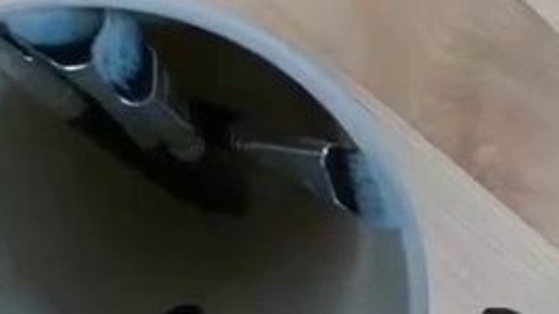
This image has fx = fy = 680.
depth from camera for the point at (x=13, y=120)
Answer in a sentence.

Its depth is about 12.3 cm.

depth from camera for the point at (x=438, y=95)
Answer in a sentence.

Its depth is about 20.6 cm.

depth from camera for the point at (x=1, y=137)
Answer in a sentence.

Its depth is about 12.2 cm.

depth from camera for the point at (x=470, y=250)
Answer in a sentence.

Its depth is about 21.7 cm.

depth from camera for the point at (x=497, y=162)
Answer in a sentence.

Its depth is about 21.0 cm.

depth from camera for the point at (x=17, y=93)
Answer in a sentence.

Its depth is about 11.8 cm.

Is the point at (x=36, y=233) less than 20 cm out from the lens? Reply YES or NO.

YES

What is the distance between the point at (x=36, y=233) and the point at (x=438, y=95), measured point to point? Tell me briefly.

Straight line: 12.3 cm.

